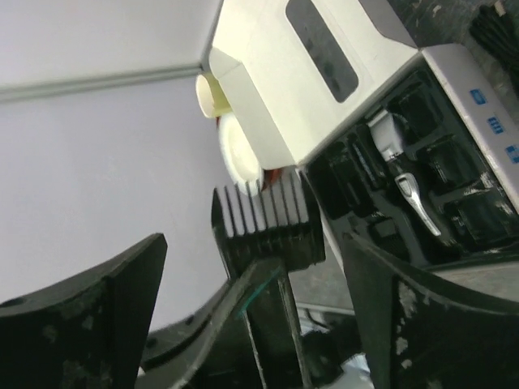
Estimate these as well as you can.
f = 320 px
Q: To get closer to the black-and-silver electric clipper at 401,166, which way should the gripper slide sideways in the camera's view, left or right?
A: Right.
Q: Which way should the black-and-silver electric clipper at 401,166 slide to get farther from the centre of the photo, left or right?
A: Right.
Q: Would the black moulded tray at 454,219 get closer to the centre if the camera's view shifted right?
A: Yes.
